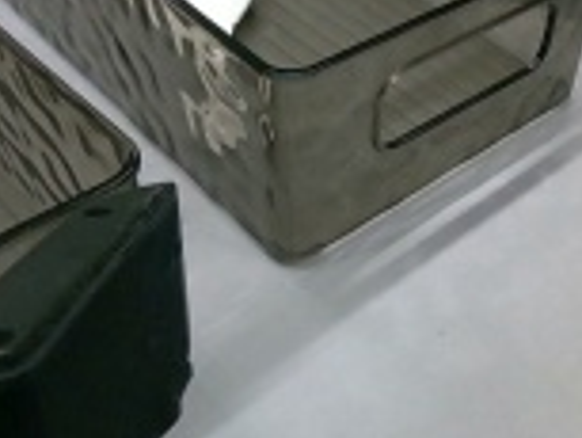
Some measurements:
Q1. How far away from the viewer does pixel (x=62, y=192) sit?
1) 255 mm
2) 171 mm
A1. 1

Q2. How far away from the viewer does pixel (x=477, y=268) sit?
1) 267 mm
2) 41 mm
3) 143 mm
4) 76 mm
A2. 1

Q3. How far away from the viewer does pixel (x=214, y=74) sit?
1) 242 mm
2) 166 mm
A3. 1

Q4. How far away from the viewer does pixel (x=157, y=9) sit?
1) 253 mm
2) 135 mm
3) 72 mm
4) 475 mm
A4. 1

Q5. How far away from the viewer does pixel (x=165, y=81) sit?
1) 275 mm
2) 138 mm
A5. 1

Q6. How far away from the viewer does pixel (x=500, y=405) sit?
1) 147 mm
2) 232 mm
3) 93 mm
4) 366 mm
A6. 2

